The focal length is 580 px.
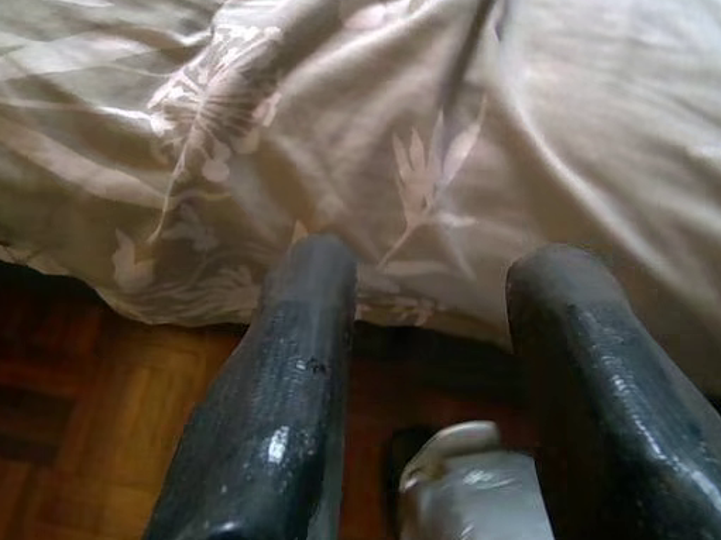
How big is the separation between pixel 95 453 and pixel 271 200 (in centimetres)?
54.0

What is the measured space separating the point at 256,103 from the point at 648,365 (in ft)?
0.761

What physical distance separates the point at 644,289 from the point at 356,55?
0.571 feet

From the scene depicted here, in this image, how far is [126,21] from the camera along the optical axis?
27.8 centimetres

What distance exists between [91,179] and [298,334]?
25.5 cm

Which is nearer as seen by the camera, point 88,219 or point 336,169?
point 336,169

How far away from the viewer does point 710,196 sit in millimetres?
246

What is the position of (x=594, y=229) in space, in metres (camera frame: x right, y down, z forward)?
(0.107, -0.019, 0.254)

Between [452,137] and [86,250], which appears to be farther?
[86,250]

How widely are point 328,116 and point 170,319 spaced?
0.652 feet

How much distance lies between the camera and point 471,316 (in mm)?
310

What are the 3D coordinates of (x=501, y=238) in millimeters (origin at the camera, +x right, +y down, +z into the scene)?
(66, -15, 265)

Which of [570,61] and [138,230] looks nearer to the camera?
[570,61]

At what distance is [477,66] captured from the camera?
25.9 cm

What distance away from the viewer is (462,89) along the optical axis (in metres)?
0.260

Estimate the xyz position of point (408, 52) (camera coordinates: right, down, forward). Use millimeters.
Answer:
(22, -100, 256)

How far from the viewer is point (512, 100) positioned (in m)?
0.256

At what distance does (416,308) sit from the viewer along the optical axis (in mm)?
319

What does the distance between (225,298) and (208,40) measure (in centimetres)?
15.3

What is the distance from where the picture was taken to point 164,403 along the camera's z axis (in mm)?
686

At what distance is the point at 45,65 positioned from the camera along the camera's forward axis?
27.8cm
